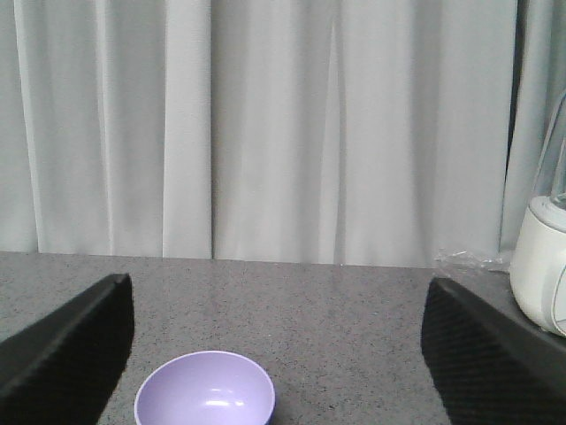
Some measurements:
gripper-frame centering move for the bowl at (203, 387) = 8cm left / 30cm down
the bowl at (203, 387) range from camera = 49cm
